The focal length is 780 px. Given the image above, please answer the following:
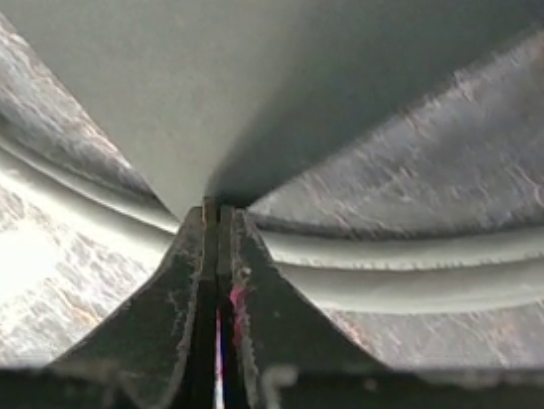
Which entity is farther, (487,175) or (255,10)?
(487,175)

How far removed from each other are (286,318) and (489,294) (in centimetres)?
8.5

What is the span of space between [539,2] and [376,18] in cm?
2.6

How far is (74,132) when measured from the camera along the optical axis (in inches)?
7.08

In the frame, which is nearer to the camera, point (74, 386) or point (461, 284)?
point (74, 386)

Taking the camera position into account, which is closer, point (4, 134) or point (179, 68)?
point (179, 68)

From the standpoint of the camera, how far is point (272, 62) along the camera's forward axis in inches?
5.33

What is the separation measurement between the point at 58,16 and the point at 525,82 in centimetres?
9.3

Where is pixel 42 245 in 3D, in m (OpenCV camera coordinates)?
(-0.058, 0.010, 0.196)

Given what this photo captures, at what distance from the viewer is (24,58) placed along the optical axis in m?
0.174

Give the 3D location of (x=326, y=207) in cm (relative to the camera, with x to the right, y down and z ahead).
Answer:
(1.2, 0.0, 17.7)

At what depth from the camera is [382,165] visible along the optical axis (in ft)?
0.559

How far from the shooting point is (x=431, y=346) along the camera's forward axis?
188 mm

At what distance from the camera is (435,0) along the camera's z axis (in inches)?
4.93

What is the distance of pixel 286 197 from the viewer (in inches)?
7.01

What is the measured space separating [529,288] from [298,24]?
7.7 cm

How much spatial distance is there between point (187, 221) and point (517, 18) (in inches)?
2.61

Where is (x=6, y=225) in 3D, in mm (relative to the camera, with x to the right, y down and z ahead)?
(-68, 5, 196)

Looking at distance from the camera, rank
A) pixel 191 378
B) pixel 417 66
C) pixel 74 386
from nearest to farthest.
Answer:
pixel 74 386
pixel 191 378
pixel 417 66

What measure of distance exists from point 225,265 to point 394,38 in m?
0.047

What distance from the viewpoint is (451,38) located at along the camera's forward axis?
0.418ft

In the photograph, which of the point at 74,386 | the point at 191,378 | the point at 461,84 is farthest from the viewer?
the point at 461,84

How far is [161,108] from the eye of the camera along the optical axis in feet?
0.474
